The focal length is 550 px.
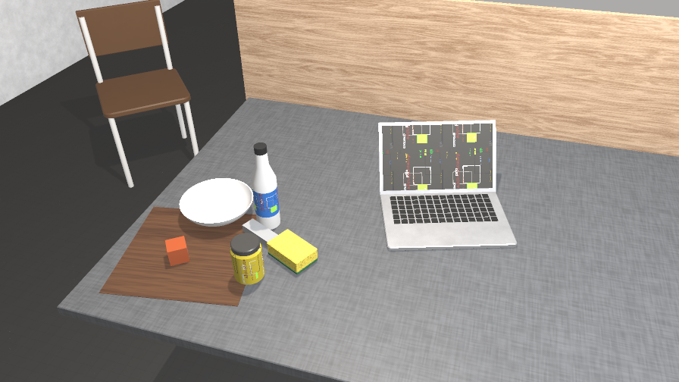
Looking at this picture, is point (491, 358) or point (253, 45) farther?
point (253, 45)

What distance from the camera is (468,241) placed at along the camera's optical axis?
1.328 meters

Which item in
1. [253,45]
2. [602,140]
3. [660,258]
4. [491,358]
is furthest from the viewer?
[253,45]

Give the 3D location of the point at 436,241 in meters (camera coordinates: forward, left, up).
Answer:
(1.329, -0.235, -0.122)

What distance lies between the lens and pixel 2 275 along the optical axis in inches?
98.17

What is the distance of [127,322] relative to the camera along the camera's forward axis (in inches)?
45.53

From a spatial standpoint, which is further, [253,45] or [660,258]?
[253,45]

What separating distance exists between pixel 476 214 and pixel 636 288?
15.48 inches

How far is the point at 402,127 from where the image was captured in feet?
4.809

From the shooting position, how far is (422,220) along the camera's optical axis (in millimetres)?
1389

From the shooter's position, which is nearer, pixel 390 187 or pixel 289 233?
pixel 289 233

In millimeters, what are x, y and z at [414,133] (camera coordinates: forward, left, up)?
(1468, -201, 153)

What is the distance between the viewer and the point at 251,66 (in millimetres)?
1879

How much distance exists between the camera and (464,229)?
136.3 centimetres

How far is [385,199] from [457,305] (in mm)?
380

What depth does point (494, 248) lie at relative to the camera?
4.348 ft

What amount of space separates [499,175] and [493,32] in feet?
1.341

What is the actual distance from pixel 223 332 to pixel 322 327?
205 mm

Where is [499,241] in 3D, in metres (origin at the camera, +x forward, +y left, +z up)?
(1.327, -0.385, -0.122)

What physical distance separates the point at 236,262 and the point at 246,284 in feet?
0.217

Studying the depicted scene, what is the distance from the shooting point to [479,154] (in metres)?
1.475

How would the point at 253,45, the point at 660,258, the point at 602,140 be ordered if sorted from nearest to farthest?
the point at 660,258
the point at 602,140
the point at 253,45
